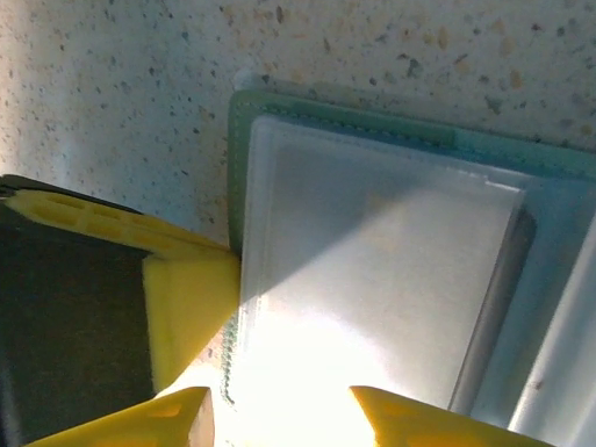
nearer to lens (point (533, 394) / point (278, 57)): point (533, 394)
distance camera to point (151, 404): 7.9 cm
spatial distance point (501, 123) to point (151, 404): 8.1 cm
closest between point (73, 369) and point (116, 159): point (73, 369)
